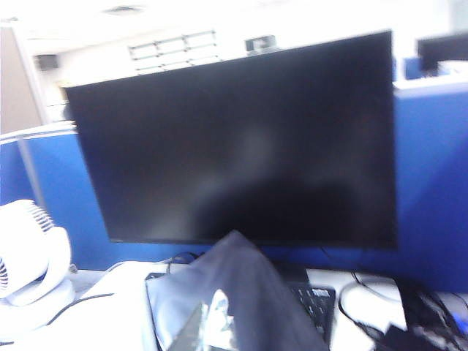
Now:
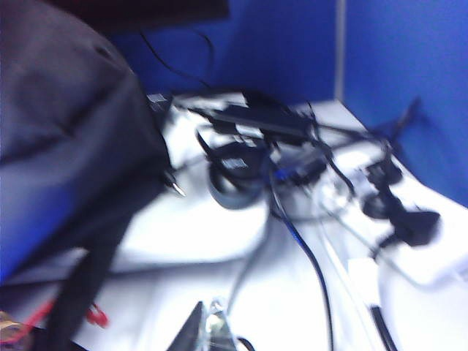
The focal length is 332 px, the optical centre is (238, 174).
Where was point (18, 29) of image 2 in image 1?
[278, 339]
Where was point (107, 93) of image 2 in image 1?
out of view
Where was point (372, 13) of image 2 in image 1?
out of view
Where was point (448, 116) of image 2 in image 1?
out of view
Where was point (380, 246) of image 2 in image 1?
out of view
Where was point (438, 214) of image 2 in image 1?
out of view
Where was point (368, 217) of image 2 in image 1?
out of view
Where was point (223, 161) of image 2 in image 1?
out of view
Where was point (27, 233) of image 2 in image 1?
out of view
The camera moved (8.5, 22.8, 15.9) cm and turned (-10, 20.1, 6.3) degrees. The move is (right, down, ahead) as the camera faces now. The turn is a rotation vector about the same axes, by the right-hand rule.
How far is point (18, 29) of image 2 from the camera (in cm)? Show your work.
Same point in image 1: (278, 339)
Lens distortion: small
Without the rotation = (278, 339) rotated by (10, -20.1, -6.3) degrees = (175, 274)
Parallax in y = 274 - 29 = 245 px
Pixels from centre = 274 - 174 = 100 px
Depth = (focal length × move down - pixels from centre × move ahead) / parallax = (332 × 22.8 - 100 × 15.9) / 245 = (7569.6 - 1590) / 245 = 5979.6 / 245 = 24.4 cm
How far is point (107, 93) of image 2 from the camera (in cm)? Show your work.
Same point in image 1: out of view, so can't triangulate
Depth by eye ≈ 24.4 cm
